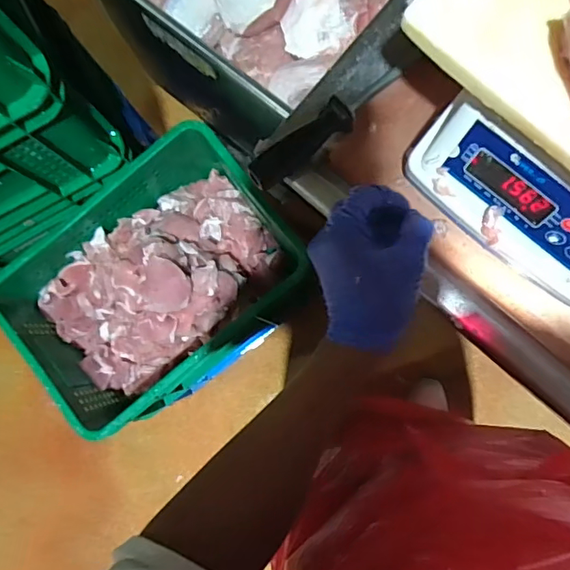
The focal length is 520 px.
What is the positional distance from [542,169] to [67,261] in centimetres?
91.0

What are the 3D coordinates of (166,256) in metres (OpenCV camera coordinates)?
(-0.225, -0.052, 0.989)

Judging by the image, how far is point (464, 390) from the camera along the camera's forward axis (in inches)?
53.61

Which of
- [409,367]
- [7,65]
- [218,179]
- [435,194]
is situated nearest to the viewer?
[435,194]

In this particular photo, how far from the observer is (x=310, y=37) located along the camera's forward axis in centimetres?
79.5

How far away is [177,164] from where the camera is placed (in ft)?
3.639

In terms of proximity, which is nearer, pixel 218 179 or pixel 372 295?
pixel 372 295

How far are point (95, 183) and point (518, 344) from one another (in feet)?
2.688

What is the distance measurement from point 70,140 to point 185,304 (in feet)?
1.137

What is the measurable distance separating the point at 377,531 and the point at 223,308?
32.12 inches

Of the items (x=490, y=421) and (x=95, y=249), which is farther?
(x=490, y=421)

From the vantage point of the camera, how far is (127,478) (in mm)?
1436

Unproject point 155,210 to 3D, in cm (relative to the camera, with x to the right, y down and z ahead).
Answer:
(-27.9, -15.8, 112.2)

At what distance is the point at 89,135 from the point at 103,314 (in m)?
0.371

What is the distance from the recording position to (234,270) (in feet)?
3.528

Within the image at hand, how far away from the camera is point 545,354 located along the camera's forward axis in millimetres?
534

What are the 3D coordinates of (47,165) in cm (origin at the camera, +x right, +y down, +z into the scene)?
(-40.3, -20.1, 88.7)

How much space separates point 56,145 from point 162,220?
28.4cm

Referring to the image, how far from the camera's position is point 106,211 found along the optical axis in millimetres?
1021

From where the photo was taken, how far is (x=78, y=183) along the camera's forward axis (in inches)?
38.81

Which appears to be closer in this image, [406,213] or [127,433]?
[406,213]

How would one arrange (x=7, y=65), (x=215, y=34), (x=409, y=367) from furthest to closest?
(x=409, y=367)
(x=215, y=34)
(x=7, y=65)

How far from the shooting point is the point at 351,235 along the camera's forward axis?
0.378 meters
